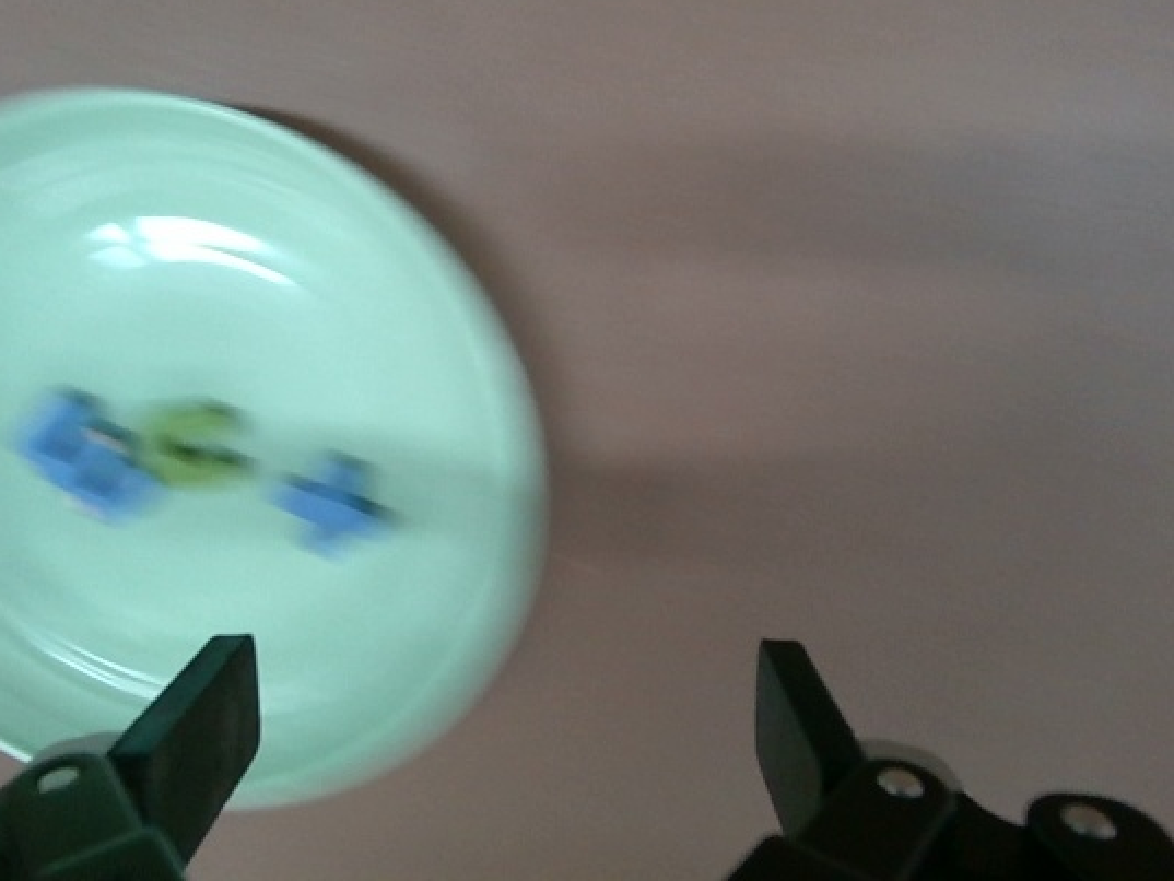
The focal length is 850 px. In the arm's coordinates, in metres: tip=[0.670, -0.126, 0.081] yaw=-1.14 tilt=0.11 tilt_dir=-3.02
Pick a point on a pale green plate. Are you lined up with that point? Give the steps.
Pale green plate: pixel (138, 248)
Spot straight below the gripper: (534, 523)
Offset right in the picture: about -0.106 m
Offset up in the picture: about 0.083 m
Picture right, in the arm's axes = (cos(yaw), sin(yaw)) = (cos(-1.14), sin(-1.14)) = (0.418, -0.909)
Picture up, in the arm's axes = (-sin(yaw), cos(yaw)) = (0.909, 0.418)
Move = offset right * picture right + offset up * picture up = -0.106 * (0.418, -0.909) + 0.083 * (0.909, 0.418) = (0.031, 0.131) m
Goal = tip + move = (0.670, -0.126) + (0.031, 0.131) = (0.701, 0.005) m
Distance to move = sqrt(0.031^2 + 0.131^2) = 0.135 m
Lined up (within 0.02 m)? 0.135 >= 0.02, so no
